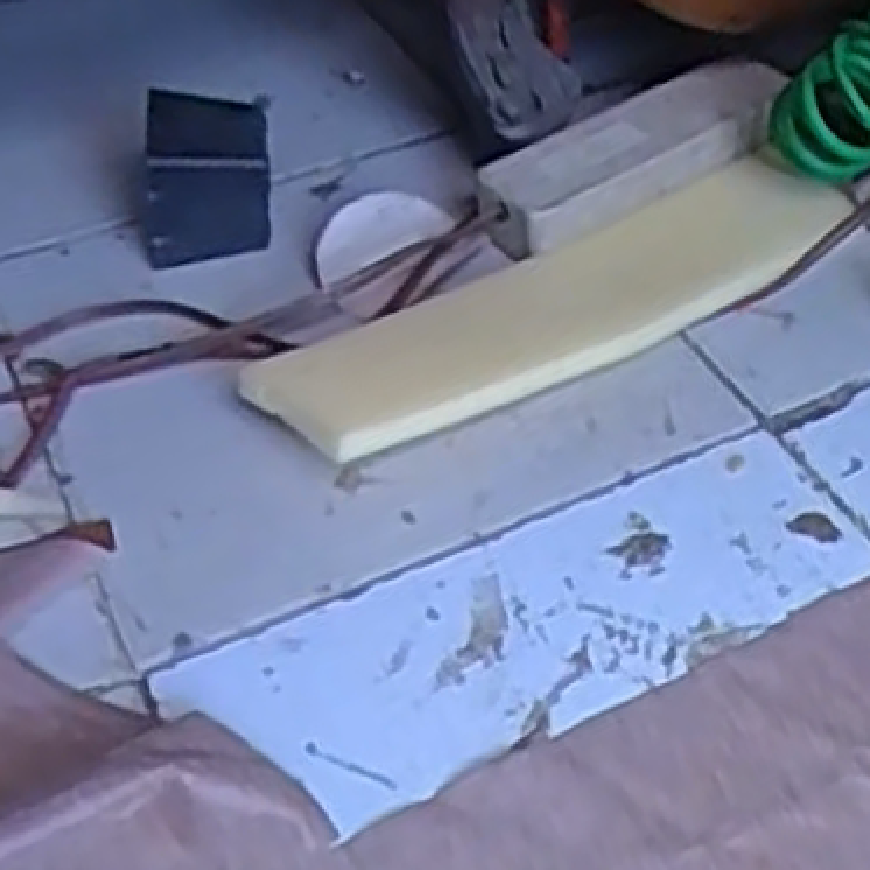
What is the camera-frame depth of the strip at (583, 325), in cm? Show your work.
Edges: (288, 423), (844, 193)
Actual size parallel to the image plane ≈ 30.1 cm
Apparent size = √((844 − 288)² + (423 − 193)²) = 602 px
Focal length ≈ 1490 px
Distance from the camera = focal length × actual size ÷ apparent size = 1490 × 30.1 ÷ 602 = 74.5 cm
